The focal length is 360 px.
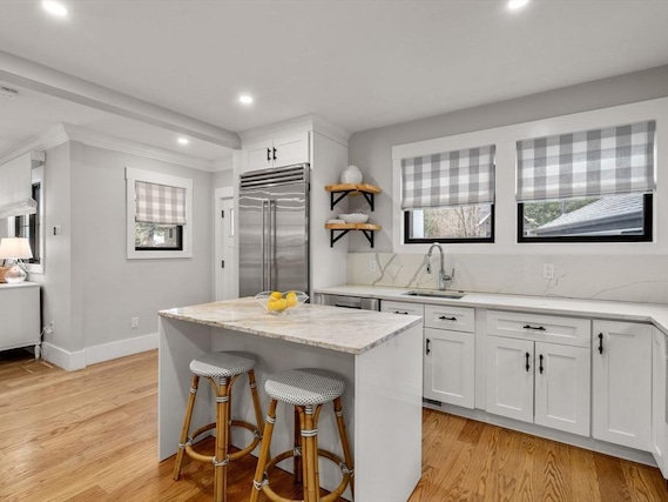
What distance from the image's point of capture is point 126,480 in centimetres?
200

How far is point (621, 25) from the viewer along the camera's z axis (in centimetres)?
208

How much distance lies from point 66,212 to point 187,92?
78.1 inches

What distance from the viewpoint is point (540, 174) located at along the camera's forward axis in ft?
9.84

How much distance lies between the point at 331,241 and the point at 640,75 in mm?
2718

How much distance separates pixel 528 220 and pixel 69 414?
402cm

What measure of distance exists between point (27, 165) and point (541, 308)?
209 inches

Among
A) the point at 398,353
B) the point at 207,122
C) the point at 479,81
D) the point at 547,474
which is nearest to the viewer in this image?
the point at 398,353

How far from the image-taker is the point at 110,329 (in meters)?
4.10

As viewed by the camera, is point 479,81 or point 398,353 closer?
point 398,353

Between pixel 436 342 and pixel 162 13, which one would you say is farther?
pixel 436 342

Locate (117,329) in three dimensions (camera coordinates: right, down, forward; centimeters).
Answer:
(-249, 91, 417)

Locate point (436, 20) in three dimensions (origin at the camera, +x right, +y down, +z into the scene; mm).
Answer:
(568, -1282, 2042)

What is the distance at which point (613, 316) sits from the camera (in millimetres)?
2211

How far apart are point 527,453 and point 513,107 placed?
103 inches

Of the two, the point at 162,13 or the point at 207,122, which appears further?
the point at 207,122

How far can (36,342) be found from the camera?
4137mm

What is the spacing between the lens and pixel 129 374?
365 centimetres

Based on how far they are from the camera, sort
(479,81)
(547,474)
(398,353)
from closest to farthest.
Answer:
(398,353), (547,474), (479,81)

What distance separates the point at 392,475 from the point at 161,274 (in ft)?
12.8

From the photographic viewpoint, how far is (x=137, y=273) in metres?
4.37

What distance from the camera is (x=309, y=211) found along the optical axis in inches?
138

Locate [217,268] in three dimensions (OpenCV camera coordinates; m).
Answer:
(-1.67, 0.25, 5.22)
